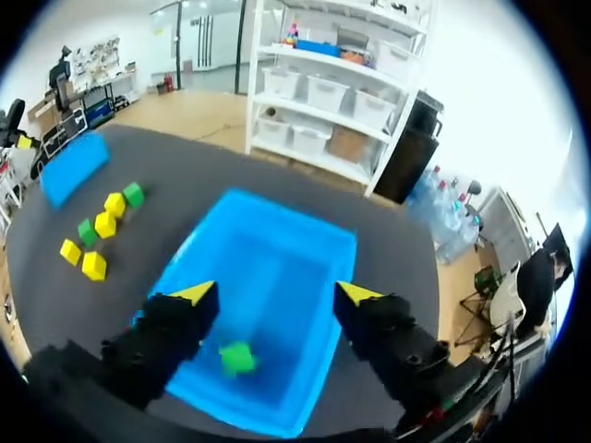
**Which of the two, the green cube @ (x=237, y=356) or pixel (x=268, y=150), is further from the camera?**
Pixel (x=268, y=150).

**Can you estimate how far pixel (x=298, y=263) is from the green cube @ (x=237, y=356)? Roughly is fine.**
Roughly 15 cm.

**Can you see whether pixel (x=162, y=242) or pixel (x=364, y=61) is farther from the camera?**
Pixel (x=364, y=61).

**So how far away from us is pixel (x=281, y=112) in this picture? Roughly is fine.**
Roughly 132 cm.

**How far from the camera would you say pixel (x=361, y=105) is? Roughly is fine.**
Roughly 107 cm.

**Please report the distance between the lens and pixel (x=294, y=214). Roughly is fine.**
Roughly 23 cm.

